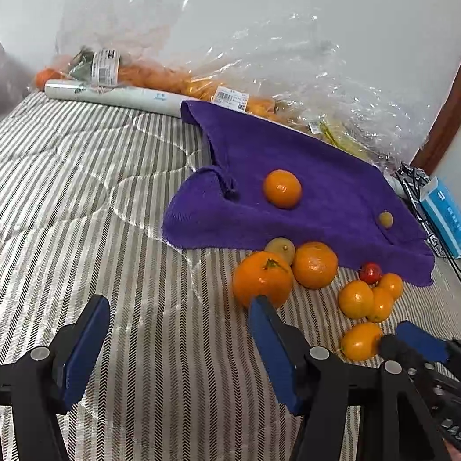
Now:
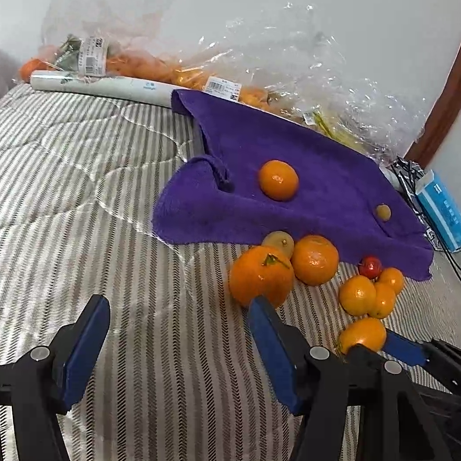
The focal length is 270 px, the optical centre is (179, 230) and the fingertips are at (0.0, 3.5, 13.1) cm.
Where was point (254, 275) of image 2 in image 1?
[256, 278]
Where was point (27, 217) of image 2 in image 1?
[45, 221]
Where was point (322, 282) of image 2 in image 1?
[321, 286]
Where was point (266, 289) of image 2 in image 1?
[266, 291]
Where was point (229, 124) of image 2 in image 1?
[237, 135]
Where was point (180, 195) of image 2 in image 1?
[187, 203]
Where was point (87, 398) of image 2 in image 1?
[99, 388]
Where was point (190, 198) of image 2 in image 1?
[197, 207]
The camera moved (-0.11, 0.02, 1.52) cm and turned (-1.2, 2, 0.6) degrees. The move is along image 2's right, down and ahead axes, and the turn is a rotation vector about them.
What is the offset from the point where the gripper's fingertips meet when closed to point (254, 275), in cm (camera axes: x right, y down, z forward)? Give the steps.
Match in image 1: (256, 278)
Lens distortion: small
Without the rotation = (256, 278) rotated by (1.2, -2, -0.6) degrees = (246, 271)
Disparity in x = 246 - 254 = -8 px, too small to triangulate
Depth by eye ≈ 15.5 cm
Right of the camera ≈ 4.5 cm
Down from the camera ≈ 2.7 cm
From the fingertips = (right, down, depth) - fingertips = (4.5, 2.7, 15.5) - (0.0, 3.5, 13.1) = (4.5, -0.8, 2.4) cm
Would closing now pinch that exact spot? no
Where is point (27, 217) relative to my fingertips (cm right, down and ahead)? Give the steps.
Match in image 1: (45, 221)
Lens distortion: too large to triangulate
Depth by eye ≈ 17.9 cm
Right of the camera ≈ -11.3 cm
Down from the camera ≈ -1.0 cm
From the fingertips = (right, down, depth) - fingertips = (-11.3, -1.0, 17.9) - (0.0, 3.5, 13.1) = (-11.3, -4.5, 4.8) cm
Would closing now pinch that exact spot? no
